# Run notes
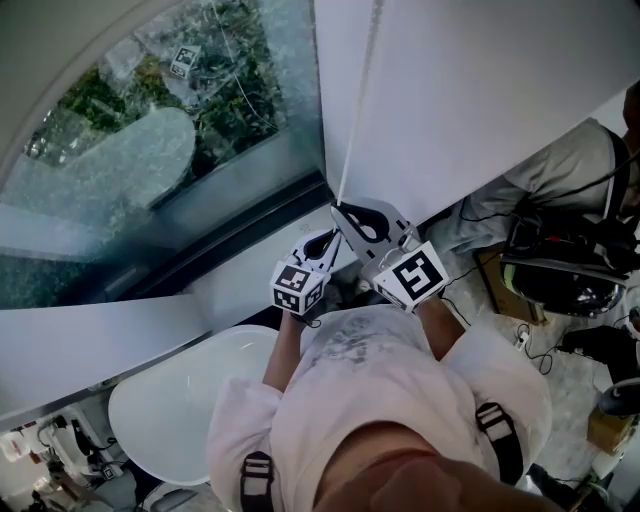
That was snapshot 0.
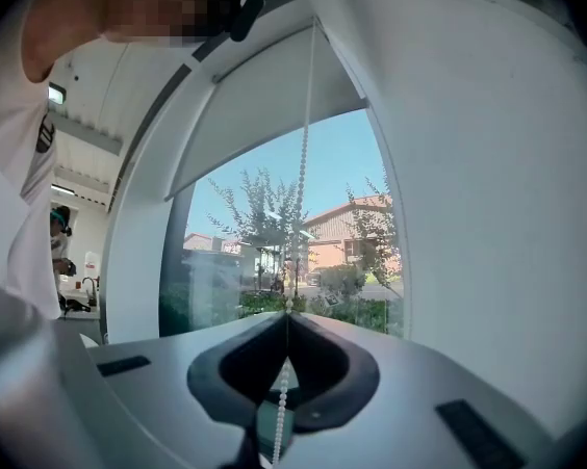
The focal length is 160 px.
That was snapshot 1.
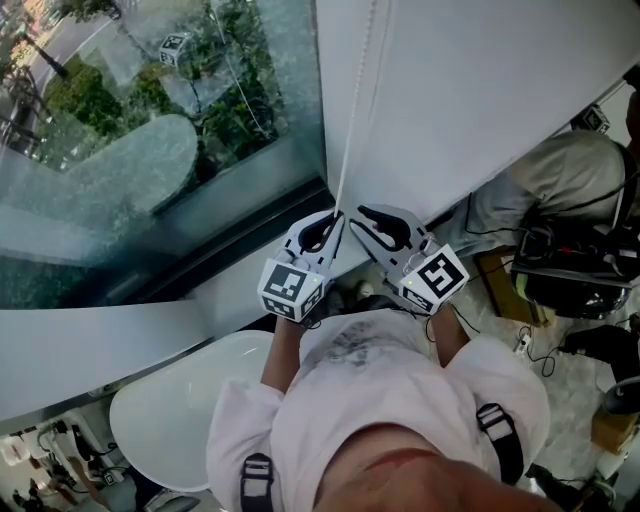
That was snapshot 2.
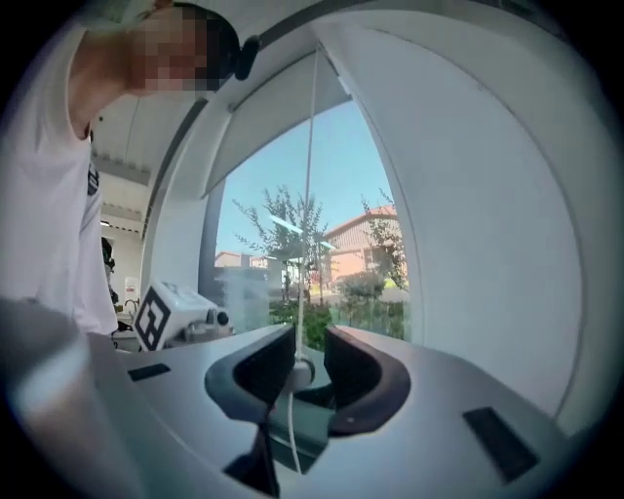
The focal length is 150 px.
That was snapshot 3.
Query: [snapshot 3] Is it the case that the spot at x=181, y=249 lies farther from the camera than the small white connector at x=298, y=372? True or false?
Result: True
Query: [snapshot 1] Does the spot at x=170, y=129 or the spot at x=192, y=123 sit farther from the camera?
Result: In terms of distance to the camera, between the spot at x=170, y=129 and the spot at x=192, y=123 the larger belongs to the spot at x=192, y=123.
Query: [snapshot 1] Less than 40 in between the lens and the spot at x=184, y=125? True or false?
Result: True
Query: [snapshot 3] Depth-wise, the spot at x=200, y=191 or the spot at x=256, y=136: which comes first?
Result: From the camera's viewpoint, the closer of the spot at x=200, y=191 and the spot at x=256, y=136 is the spot at x=256, y=136.
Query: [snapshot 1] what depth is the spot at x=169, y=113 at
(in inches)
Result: The camera is separated from the spot at x=169, y=113 by 20.6 in.
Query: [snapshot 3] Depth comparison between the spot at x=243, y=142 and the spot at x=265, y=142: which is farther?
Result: Of the spot at x=243, y=142 and the spot at x=265, y=142, the one with the larger depth is the spot at x=243, y=142.
